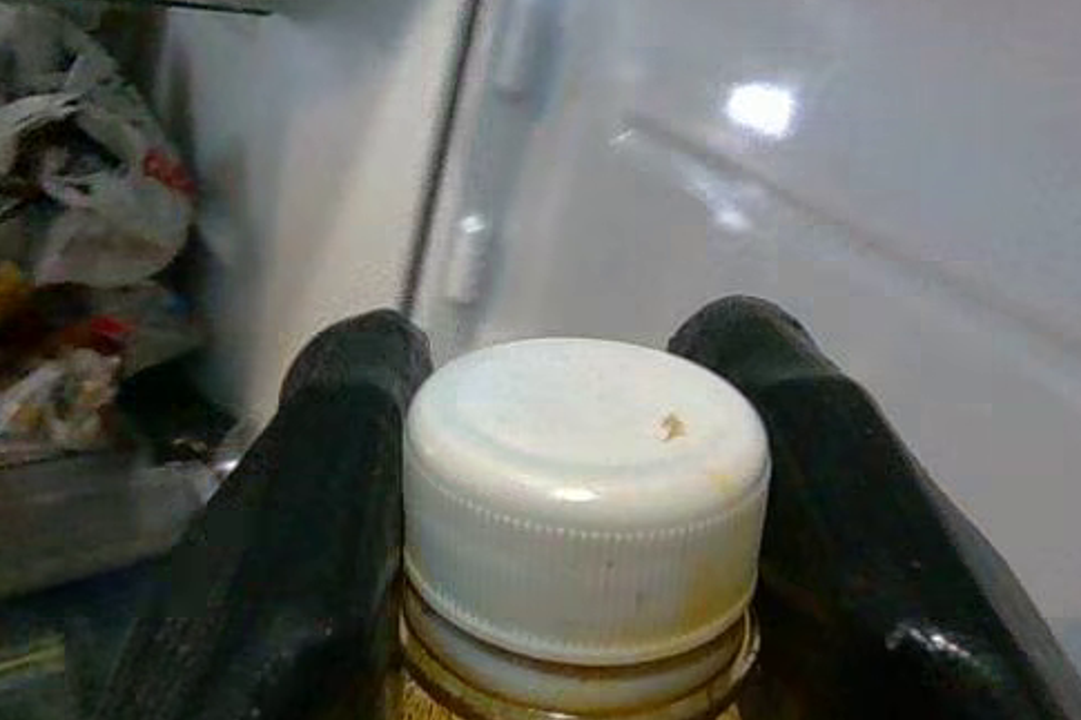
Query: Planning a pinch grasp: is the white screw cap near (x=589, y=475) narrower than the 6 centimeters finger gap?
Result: Yes
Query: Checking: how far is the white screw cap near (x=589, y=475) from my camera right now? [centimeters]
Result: 6.1 centimeters
